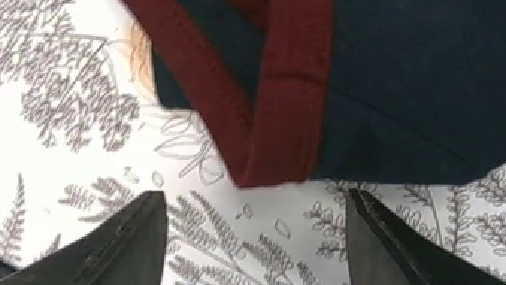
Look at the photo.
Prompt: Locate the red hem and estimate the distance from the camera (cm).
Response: (x=282, y=117), 14.8 cm

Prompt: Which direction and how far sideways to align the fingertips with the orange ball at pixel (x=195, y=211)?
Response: Orange ball not found

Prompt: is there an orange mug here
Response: Nope

